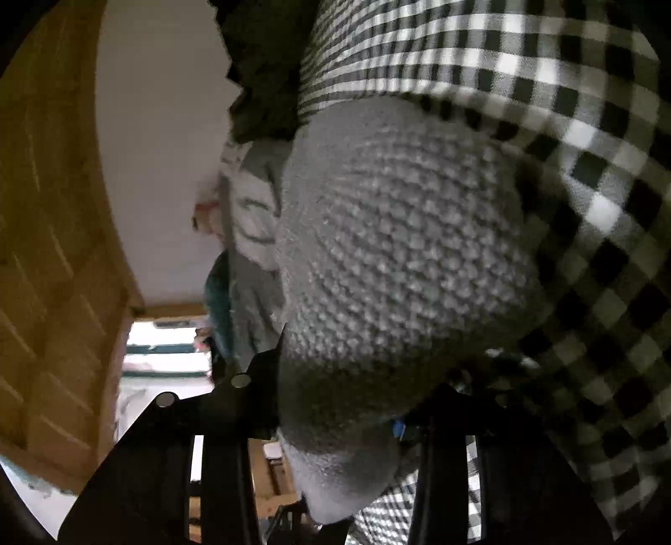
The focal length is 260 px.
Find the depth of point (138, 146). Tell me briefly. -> It's 79.8 centimetres away.
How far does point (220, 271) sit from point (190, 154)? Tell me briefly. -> It's about 54.1 centimetres.
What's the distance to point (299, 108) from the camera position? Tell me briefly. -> Roughly 37.2 centimetres from the viewpoint.
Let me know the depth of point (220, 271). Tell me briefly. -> Its depth is about 106.7 centimetres.
